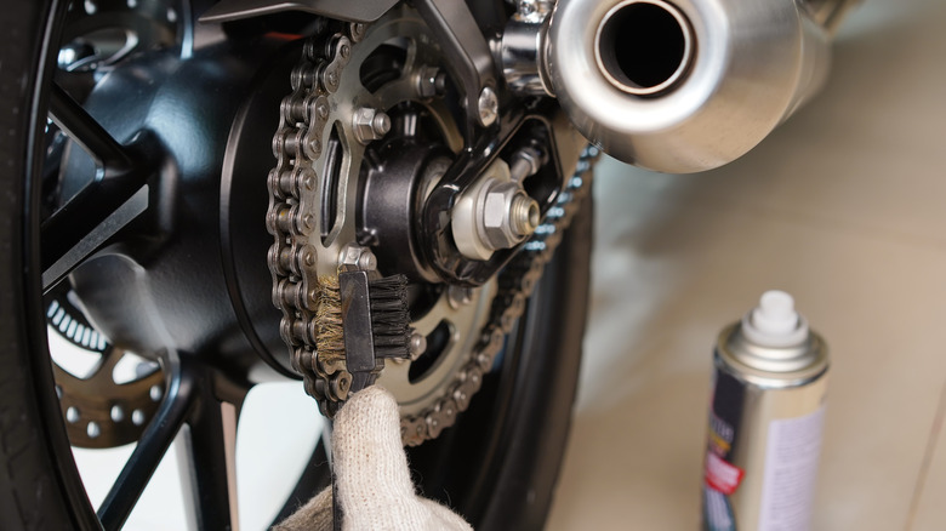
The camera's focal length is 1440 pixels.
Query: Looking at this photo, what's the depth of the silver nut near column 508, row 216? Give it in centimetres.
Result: 73.5 centimetres
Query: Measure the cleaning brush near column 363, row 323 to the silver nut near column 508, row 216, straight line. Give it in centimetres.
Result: 10.4 centimetres
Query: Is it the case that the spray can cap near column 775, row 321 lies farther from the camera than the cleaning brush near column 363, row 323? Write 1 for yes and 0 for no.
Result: 1
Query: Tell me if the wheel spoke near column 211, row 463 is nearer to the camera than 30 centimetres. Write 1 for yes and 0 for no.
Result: 0
